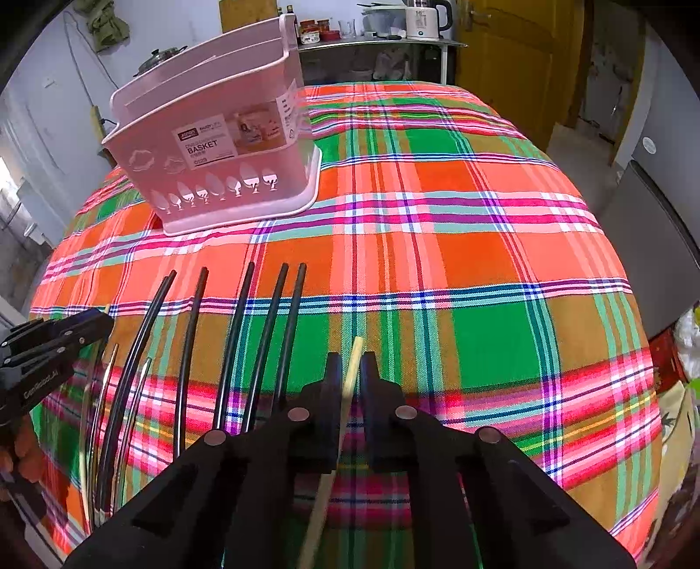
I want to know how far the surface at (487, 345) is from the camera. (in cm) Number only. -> 11.9
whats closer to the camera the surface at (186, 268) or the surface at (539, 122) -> surface at (186, 268)
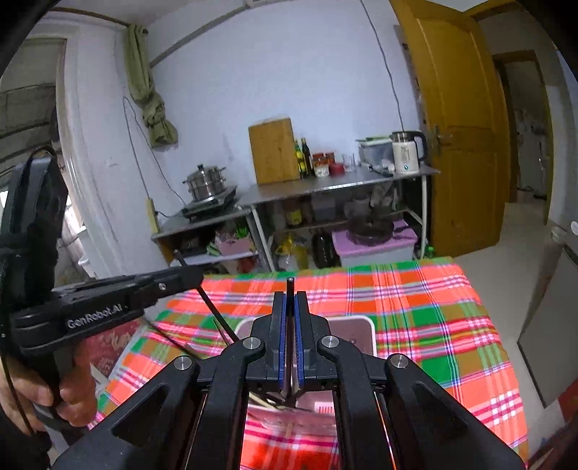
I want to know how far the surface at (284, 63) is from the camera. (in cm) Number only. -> 119.3
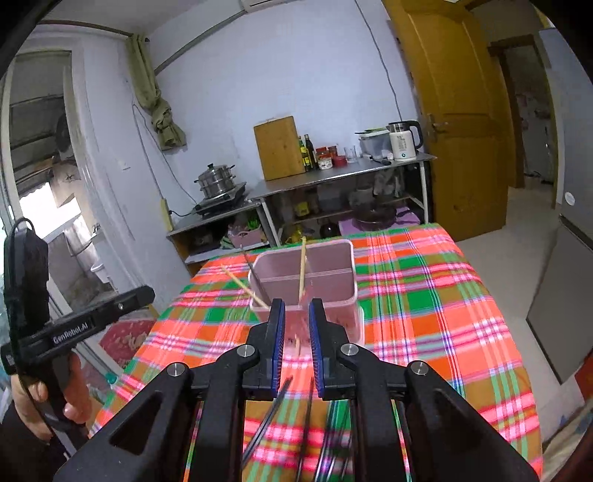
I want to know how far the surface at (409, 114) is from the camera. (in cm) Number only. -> 137.6
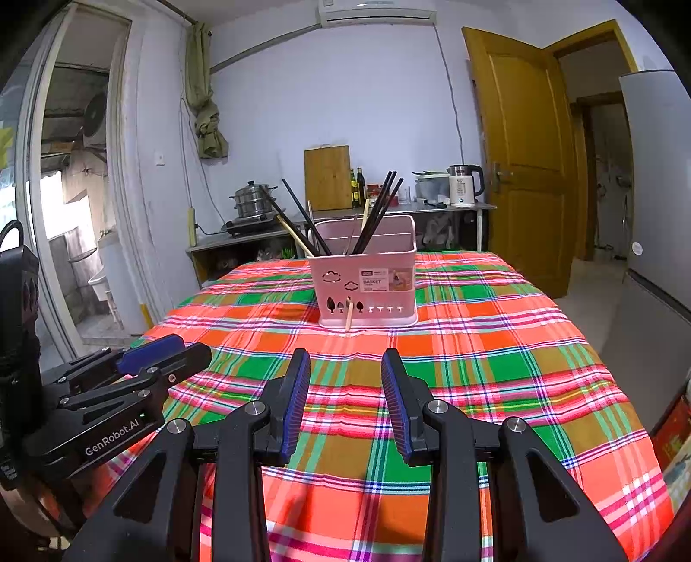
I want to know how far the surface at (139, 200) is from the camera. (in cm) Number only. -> 103.6
